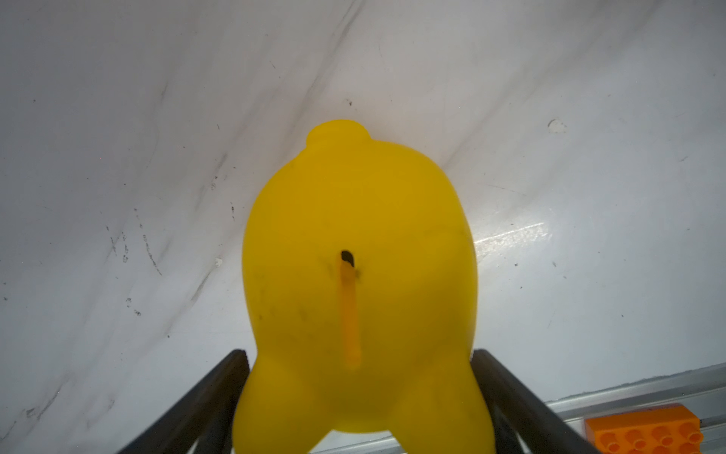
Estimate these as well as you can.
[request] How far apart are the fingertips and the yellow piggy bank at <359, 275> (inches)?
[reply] about 1.6in
